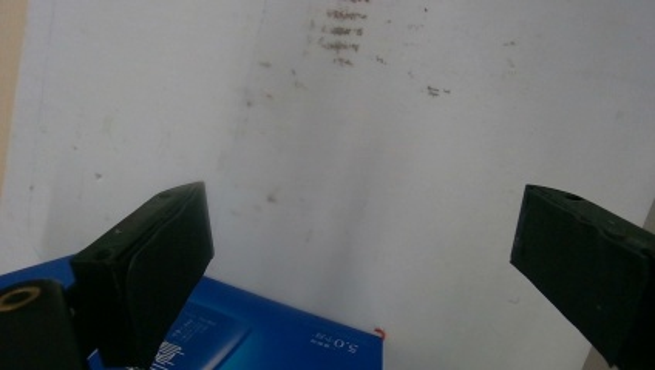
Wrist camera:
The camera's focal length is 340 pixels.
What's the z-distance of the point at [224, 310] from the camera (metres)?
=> From the viewpoint of this photo, the point at [224, 310] is 0.242m away.
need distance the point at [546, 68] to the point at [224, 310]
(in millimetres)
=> The actual distance between the point at [546, 68] and the point at [224, 310] is close to 281mm.
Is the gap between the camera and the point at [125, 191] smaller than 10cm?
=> no
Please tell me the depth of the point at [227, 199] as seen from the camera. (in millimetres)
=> Measured from the camera, the point at [227, 199] is 268mm away.
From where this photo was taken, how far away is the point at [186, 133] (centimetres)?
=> From the lens, the point at [186, 133] is about 26.8cm away.
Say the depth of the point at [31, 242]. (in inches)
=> The depth of the point at [31, 242] is 11.9in.
